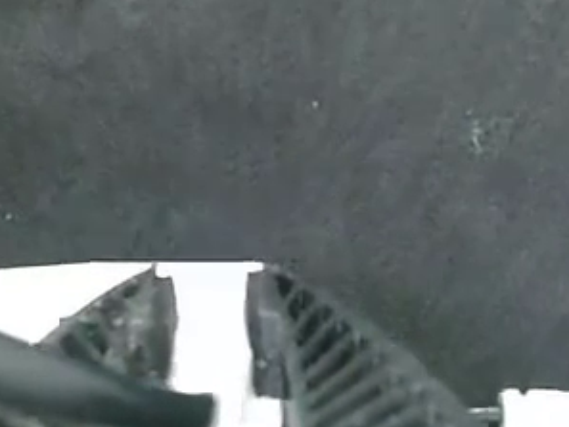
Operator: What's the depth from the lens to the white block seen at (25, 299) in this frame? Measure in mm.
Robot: 146 mm.
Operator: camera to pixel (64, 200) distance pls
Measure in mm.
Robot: 154 mm.
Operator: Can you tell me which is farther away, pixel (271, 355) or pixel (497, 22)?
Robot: Pixel (497, 22).
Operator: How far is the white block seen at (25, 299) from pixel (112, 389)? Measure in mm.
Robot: 59 mm.
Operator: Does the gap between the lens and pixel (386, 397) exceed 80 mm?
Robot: Yep.
